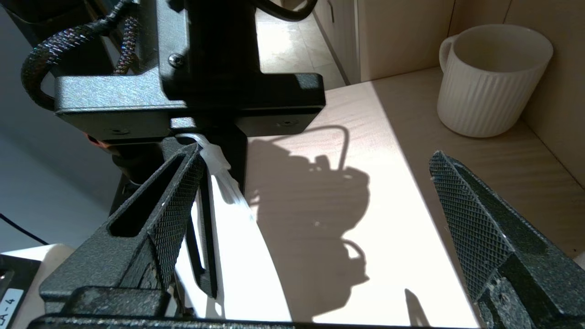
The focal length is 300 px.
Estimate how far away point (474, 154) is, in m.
0.343
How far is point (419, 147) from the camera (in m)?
0.365
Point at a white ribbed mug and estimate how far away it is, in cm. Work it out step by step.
Pixel: (494, 57)
Edges: (492, 136), (497, 24)
Span in pixels = sqrt((497 - 492)^2 + (136 - 24)^2) = 112 px
Actual span: about 12.6 cm
Depth = focal length * actual span / span in pixels = 300 * 12.6 / 112 = 33.8 cm
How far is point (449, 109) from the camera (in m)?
0.356
